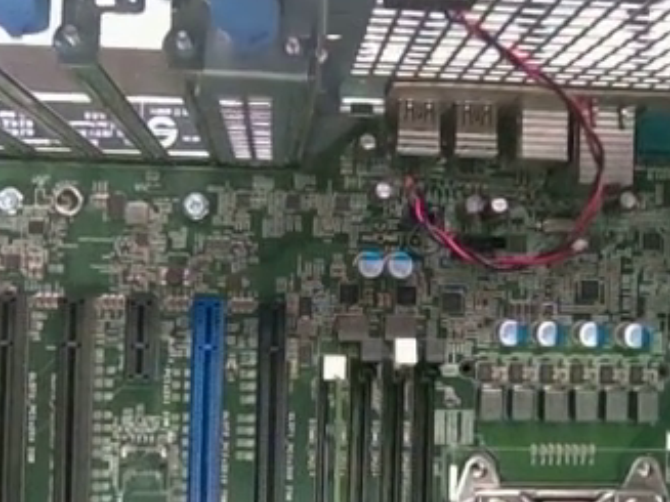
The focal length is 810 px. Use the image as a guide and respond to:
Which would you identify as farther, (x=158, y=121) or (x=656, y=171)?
(x=656, y=171)

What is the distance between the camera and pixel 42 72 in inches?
6.41

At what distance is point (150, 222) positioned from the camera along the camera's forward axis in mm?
259

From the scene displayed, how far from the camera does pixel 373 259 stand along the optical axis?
0.838ft

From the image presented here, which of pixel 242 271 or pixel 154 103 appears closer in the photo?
pixel 154 103

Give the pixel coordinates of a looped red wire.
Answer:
[591,140]

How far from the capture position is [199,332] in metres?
0.250

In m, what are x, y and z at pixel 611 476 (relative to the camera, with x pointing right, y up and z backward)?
(0.092, -0.075, -0.265)

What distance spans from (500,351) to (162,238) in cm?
11.6

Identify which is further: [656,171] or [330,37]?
[656,171]

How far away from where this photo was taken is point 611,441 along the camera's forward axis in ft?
0.872

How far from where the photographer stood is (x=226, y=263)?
0.854 feet

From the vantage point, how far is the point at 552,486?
0.263 meters

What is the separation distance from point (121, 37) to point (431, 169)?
13.3 centimetres

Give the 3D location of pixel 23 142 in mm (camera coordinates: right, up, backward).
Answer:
(-92, 32, -238)

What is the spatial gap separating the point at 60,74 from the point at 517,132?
0.454 feet

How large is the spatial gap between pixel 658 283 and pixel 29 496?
0.710 ft

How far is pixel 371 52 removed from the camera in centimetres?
20.7
